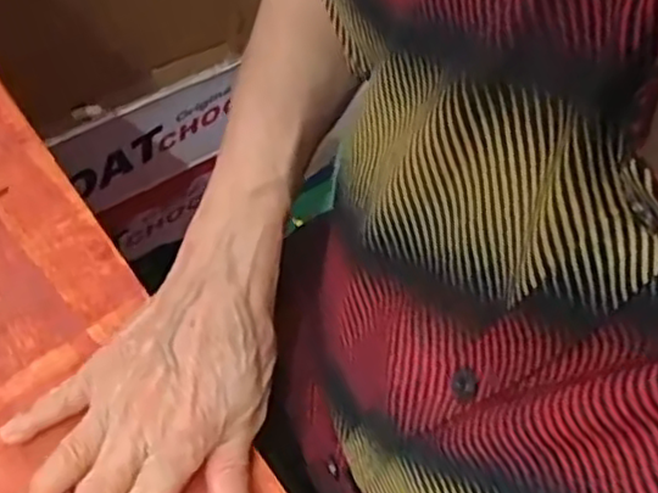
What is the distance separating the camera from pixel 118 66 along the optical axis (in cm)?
121.0

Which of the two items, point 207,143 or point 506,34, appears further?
point 207,143

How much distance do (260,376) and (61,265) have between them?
0.13 metres

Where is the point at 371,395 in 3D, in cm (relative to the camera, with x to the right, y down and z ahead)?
(1.7, 6.3, 33.4)

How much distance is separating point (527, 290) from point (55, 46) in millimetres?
1006

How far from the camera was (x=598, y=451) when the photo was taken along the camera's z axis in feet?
0.83

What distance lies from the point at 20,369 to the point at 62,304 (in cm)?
3.8

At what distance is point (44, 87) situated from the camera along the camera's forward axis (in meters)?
1.13

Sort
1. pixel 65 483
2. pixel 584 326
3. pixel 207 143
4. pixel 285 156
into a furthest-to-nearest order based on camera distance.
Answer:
pixel 207 143 > pixel 285 156 > pixel 65 483 > pixel 584 326

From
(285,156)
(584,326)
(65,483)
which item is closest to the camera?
(584,326)

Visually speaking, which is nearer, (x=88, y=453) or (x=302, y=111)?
(x=88, y=453)

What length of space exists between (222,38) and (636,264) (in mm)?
1161

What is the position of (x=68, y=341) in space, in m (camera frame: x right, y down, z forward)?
(-0.131, 0.048, 0.379)

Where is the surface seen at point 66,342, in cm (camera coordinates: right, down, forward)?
(-13.1, 4.8, 37.8)

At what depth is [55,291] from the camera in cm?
38.9

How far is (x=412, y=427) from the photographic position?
1.015 ft

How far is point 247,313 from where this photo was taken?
350mm

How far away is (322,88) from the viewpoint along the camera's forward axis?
15.59 inches

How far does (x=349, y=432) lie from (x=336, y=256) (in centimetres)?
9.6

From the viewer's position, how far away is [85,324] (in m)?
0.38

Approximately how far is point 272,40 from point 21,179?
161 mm

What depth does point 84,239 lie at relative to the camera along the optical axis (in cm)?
40.3

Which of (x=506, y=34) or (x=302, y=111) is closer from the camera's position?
(x=506, y=34)
